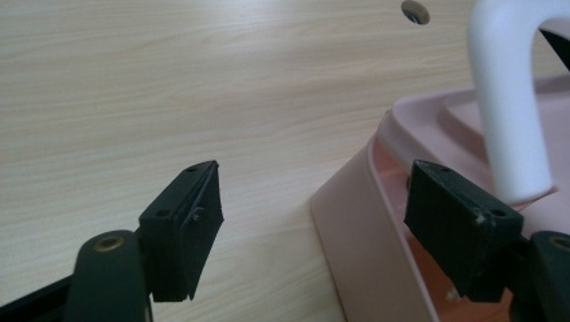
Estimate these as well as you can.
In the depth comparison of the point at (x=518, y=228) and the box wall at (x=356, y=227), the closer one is the point at (x=518, y=228).
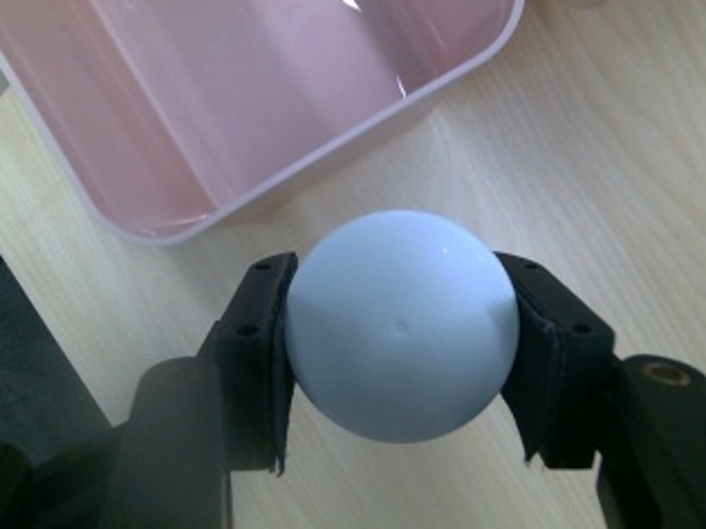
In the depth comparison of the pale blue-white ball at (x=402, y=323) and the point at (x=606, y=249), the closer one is the pale blue-white ball at (x=402, y=323).
